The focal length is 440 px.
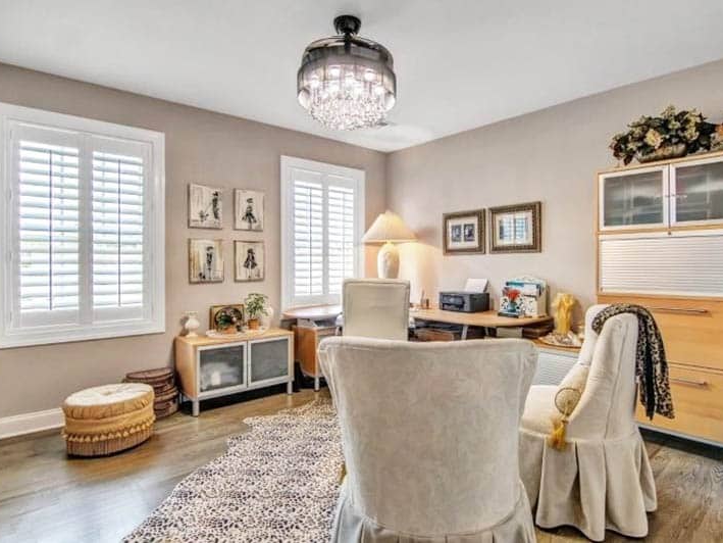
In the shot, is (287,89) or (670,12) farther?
(287,89)

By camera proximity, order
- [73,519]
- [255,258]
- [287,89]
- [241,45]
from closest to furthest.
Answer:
[73,519] < [241,45] < [287,89] < [255,258]

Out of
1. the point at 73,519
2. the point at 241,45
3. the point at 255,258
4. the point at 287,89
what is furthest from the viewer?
the point at 255,258

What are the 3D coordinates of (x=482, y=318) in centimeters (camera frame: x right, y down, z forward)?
(99, 38, 354)

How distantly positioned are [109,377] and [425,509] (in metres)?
3.04

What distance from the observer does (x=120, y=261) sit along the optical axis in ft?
11.4

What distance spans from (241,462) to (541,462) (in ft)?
5.57

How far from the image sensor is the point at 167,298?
12.2 feet

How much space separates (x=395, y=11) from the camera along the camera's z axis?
2321 mm

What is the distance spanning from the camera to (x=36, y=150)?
316 cm

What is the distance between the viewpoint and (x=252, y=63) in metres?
2.97

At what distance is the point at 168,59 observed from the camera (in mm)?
2931

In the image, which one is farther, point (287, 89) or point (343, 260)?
point (343, 260)

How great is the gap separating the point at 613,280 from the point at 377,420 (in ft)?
7.75

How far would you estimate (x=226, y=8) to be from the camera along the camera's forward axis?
7.65 ft

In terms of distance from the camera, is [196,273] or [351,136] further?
[351,136]

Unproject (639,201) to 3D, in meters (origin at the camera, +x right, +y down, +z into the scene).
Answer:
(1.84, -0.46, 2.84)

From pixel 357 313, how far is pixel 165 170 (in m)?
1.98

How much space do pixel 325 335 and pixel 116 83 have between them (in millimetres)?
2626

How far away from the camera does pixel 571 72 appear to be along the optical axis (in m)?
3.02

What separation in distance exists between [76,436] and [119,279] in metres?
1.19

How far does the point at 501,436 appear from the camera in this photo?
1324 millimetres

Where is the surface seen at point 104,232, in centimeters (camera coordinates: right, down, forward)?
(-194, -30, 340)
